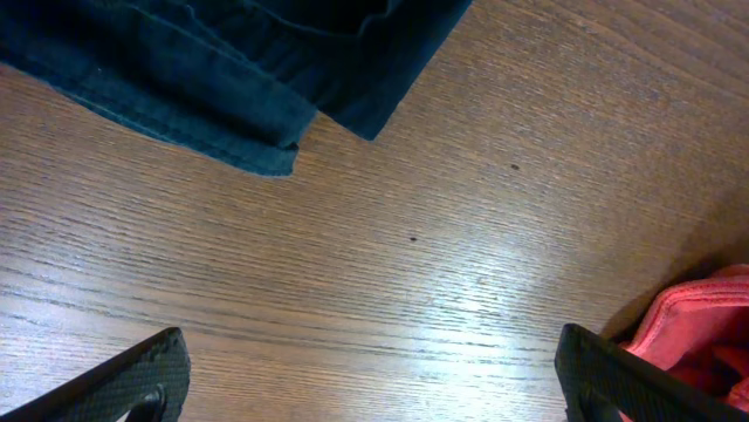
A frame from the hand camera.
the dark navy garment @ (214,74) left-right relation to gripper ... left
the dark navy garment @ (214,74) forward offset from the jaw tips along the tool axis (cm) ... 3.5
Up/down to aim the fingers at the dark navy garment @ (214,74) (camera frame) ... up
